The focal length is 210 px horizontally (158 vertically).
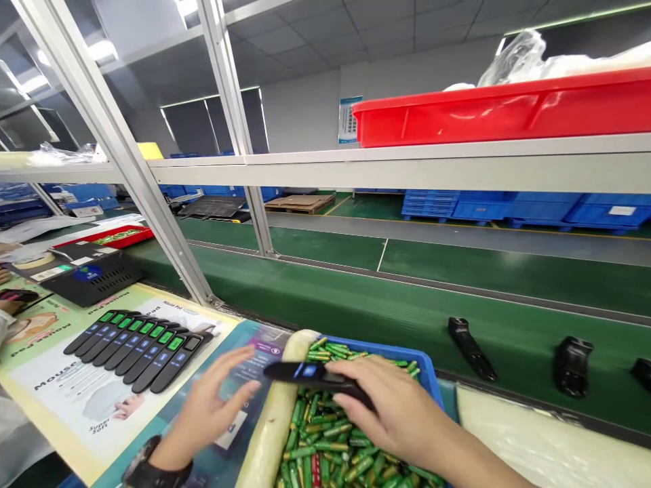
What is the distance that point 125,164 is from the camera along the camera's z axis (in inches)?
12.47

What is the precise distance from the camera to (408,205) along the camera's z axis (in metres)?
3.040

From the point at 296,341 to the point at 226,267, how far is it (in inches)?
20.36

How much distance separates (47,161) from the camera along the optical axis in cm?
64.1

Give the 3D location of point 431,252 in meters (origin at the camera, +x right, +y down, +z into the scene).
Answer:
(0.471, 0.049, 1.034)

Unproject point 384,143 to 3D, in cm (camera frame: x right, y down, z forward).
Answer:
(7.4, -17.4, 28.8)

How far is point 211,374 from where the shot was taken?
0.901 feet

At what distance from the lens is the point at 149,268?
770 millimetres

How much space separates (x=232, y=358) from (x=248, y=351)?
0.092ft

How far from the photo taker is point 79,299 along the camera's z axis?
0.540 m

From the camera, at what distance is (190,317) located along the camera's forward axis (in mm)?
541

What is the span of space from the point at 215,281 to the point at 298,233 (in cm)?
55.6

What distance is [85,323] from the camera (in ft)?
1.692

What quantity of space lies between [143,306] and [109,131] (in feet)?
2.009

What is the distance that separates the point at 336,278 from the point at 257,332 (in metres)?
0.332

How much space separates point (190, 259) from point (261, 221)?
12.79 inches

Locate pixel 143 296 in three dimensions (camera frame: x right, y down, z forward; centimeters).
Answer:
(-59.9, 22.8, 61.6)

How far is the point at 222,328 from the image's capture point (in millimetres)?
514
